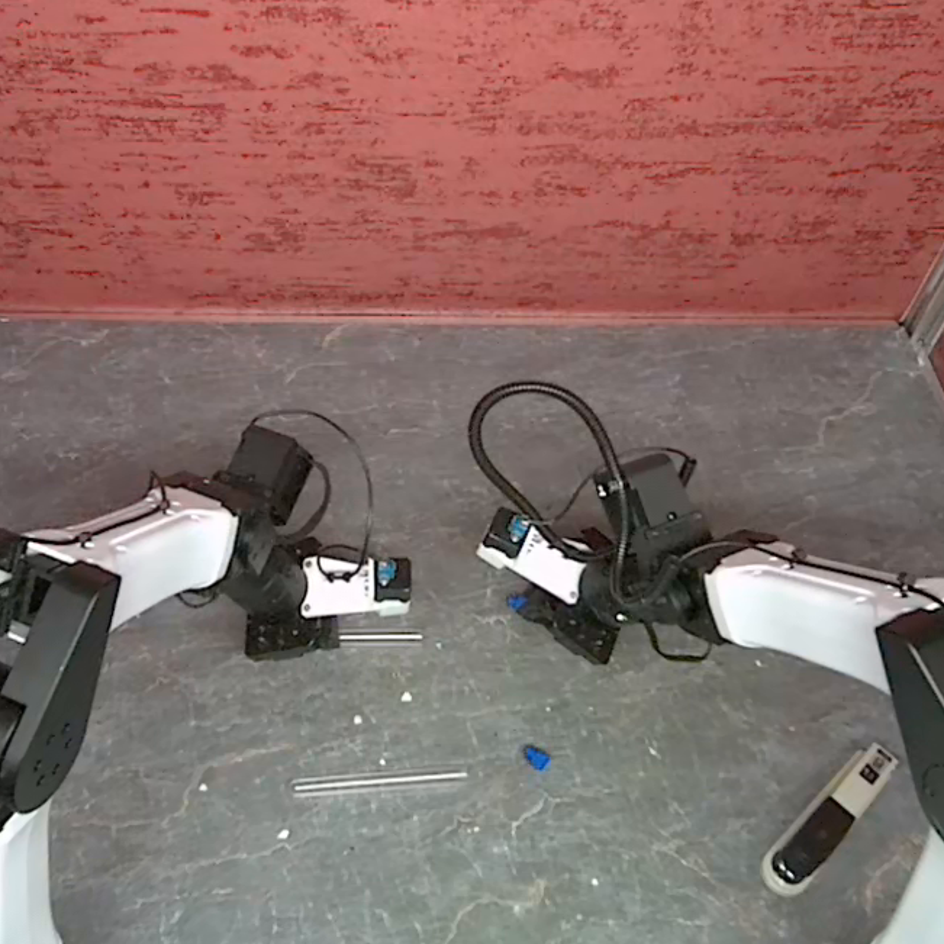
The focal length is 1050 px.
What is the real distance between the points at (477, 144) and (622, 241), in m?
0.215
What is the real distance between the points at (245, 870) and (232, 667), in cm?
17.7
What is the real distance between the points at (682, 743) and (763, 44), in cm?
64.3
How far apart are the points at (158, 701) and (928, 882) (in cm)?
61.5
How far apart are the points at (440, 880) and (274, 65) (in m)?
0.738
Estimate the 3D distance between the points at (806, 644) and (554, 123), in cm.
60.3
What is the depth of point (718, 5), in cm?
95.3
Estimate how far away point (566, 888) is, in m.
0.839
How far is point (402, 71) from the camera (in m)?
1.003
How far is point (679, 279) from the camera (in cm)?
121.1
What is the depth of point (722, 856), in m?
0.859
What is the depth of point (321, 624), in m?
0.875
